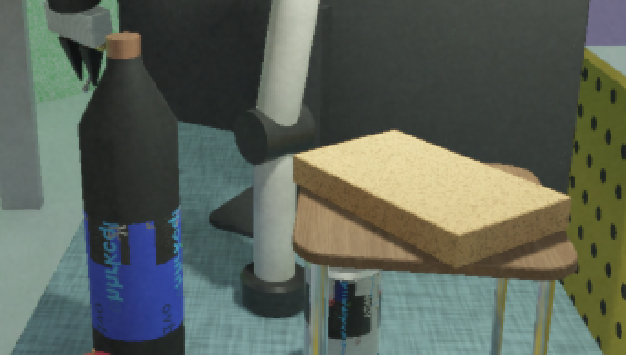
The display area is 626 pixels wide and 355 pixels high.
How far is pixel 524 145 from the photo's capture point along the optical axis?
943 mm

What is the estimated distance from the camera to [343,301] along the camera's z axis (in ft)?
2.396

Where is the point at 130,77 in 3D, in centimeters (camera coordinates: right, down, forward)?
(-15.3, -8.3, 69.5)

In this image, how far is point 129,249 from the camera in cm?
72.6

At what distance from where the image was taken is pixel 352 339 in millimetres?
745

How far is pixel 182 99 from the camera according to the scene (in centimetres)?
113.0

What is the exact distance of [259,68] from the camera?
3.472 feet

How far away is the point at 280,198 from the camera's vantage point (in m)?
0.848

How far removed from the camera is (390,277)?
0.976 metres

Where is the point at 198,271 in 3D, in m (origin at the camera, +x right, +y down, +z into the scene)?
(-0.131, 0.107, 0.967)

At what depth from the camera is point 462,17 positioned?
0.924 metres
